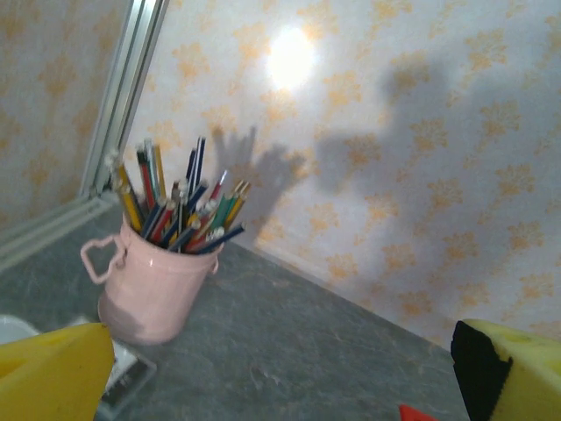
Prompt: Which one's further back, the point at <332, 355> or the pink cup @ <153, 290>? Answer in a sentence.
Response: Comparing the pink cup @ <153, 290> and the point at <332, 355>, the more distant object is the point at <332, 355>.

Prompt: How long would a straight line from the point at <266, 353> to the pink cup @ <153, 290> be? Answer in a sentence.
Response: The direct distance between the point at <266, 353> and the pink cup @ <153, 290> works out to 0.161 metres.

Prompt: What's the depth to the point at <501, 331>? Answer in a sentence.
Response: The estimated depth of the point at <501, 331> from the camera is 0.080 metres.

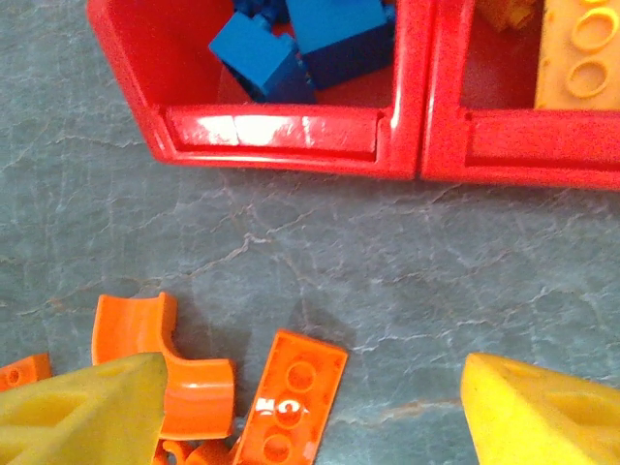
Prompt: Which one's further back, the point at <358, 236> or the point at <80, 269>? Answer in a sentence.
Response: Comparing the point at <80, 269> and the point at <358, 236>, the more distant object is the point at <80, 269>.

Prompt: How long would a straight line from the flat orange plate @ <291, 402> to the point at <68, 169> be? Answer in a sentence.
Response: The direct distance between the flat orange plate @ <291, 402> and the point at <68, 169> works out to 0.189 metres.

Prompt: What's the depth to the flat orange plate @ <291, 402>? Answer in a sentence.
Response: The estimated depth of the flat orange plate @ <291, 402> from the camera is 0.161 metres.

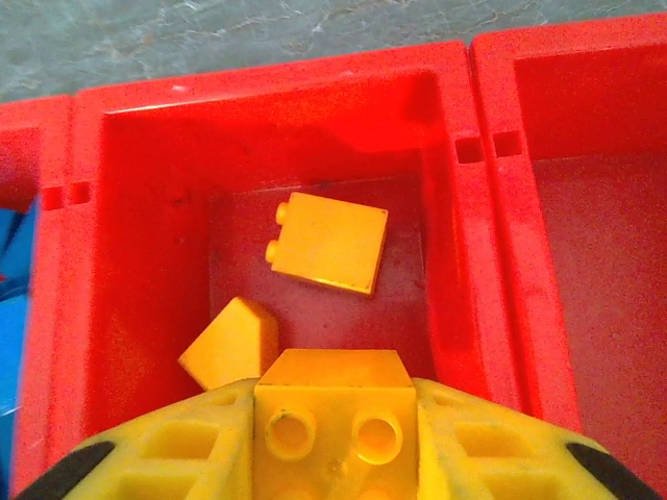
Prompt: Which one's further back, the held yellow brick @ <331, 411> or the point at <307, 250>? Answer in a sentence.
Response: Comparing the point at <307, 250> and the held yellow brick @ <331, 411>, the more distant object is the point at <307, 250>.

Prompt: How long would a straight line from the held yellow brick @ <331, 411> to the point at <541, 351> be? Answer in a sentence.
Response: The direct distance between the held yellow brick @ <331, 411> and the point at <541, 351> works out to 0.052 metres.

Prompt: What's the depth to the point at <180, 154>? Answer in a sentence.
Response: The estimated depth of the point at <180, 154> from the camera is 0.146 metres.

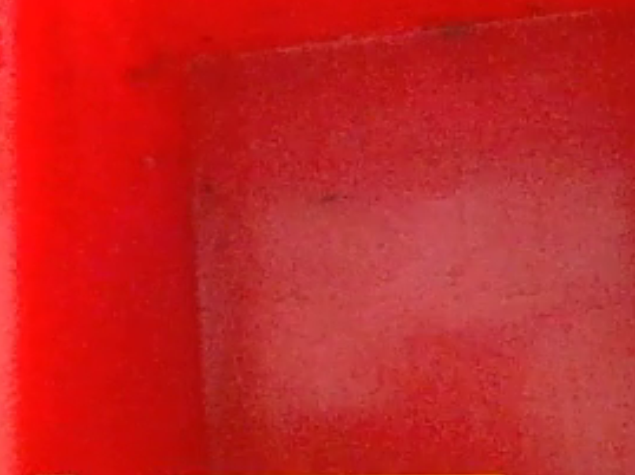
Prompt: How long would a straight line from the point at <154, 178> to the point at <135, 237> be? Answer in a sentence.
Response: The direct distance between the point at <154, 178> and the point at <135, 237> works out to 0.015 metres.

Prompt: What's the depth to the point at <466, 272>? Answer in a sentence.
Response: The estimated depth of the point at <466, 272> from the camera is 0.179 metres.

